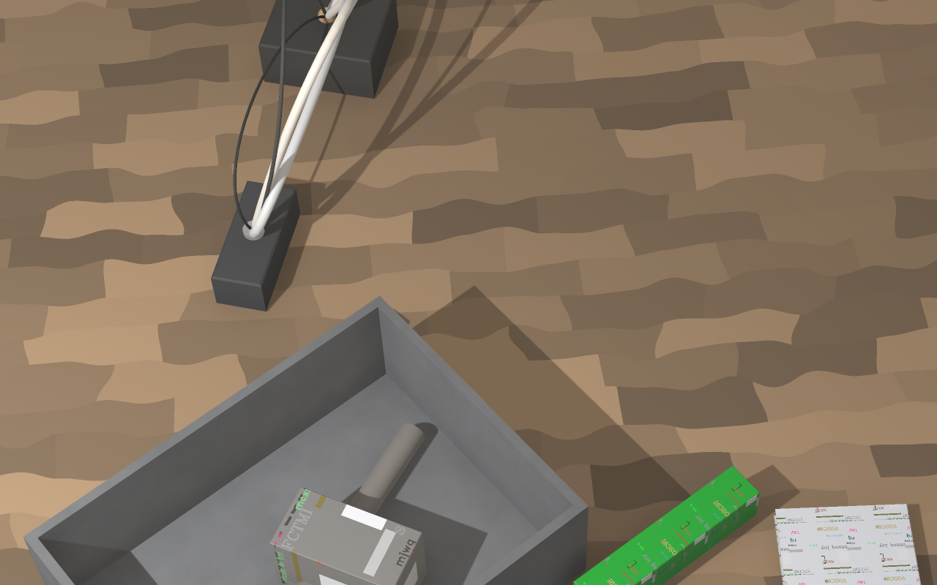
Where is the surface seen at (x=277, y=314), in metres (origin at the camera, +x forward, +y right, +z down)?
(2.041, -0.195, 0.023)

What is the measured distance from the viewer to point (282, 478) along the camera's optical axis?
1.926 meters

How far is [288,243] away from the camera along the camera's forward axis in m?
2.086

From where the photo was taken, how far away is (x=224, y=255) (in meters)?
2.028

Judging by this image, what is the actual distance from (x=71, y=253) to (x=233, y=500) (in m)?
0.357

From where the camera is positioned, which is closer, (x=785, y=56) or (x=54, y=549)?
(x=54, y=549)

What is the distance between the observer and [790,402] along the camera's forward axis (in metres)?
1.962

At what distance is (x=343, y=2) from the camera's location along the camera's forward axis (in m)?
2.093

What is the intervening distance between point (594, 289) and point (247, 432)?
1.307 feet

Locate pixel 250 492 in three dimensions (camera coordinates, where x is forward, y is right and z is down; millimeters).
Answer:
(1919, -209, 192)

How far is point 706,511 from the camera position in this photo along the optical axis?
184.4 cm

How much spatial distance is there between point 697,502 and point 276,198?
51.6 cm

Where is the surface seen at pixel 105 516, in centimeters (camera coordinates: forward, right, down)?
(181.7, -33.0, 20.4)

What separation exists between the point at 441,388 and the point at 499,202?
306 mm

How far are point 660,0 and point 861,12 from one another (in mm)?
226

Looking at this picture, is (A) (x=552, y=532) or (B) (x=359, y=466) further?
(B) (x=359, y=466)

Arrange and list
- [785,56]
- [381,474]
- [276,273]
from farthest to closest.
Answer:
[785,56] → [276,273] → [381,474]

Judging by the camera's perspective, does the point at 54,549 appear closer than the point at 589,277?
Yes

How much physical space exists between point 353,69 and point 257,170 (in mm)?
152

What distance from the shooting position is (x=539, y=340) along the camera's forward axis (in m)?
2.013

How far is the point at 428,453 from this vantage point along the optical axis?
6.358 feet

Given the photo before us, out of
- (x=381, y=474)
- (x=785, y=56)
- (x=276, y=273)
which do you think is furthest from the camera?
(x=785, y=56)

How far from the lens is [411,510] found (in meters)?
1.902
